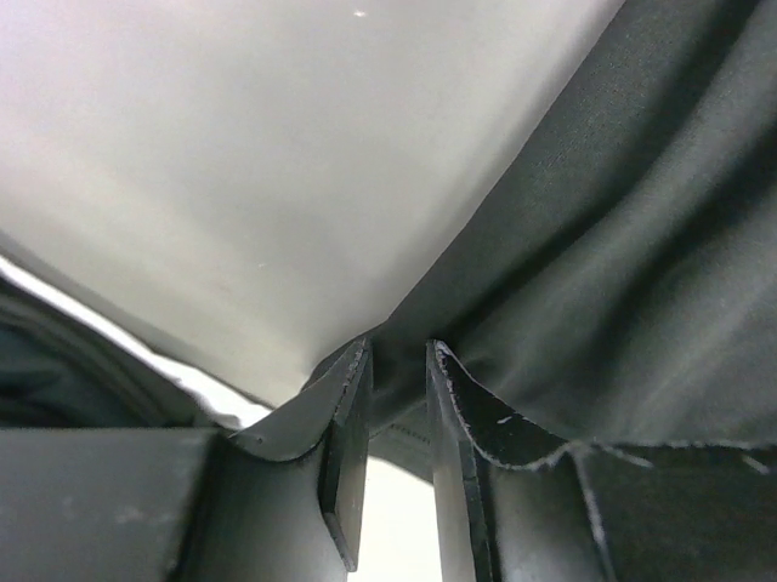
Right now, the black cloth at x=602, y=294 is 62 millimeters from the gripper tips.
